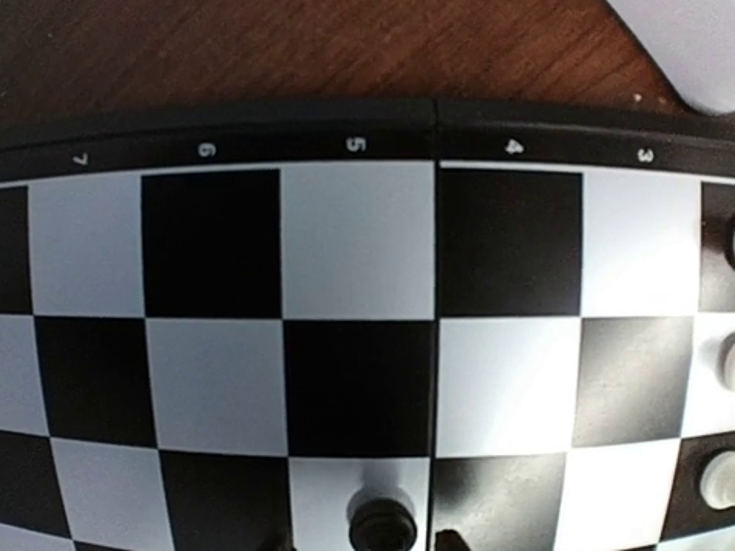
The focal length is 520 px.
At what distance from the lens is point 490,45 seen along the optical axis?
0.386 feet

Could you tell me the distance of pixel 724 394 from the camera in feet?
0.358

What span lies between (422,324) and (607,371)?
1.76 inches

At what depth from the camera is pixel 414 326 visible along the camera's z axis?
0.354ft

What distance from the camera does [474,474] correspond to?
111mm

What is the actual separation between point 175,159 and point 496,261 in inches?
2.83

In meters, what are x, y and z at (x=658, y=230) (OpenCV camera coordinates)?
(0.066, -0.010, 0.106)

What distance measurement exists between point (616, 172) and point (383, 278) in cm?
5.7

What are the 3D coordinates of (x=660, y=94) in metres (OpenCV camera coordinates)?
(0.078, -0.048, 0.118)

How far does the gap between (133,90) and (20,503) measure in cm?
11.8

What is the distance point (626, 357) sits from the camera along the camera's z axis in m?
0.108

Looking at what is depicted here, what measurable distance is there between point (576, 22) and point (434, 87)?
0.142 feet

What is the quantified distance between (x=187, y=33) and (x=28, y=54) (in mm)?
51

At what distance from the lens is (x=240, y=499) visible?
0.112 metres

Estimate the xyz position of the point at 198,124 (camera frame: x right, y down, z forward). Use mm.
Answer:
(-36, -32, 104)

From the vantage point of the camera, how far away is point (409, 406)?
110mm

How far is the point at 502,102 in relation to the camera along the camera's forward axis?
0.104 metres

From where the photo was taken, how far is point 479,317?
0.108 m
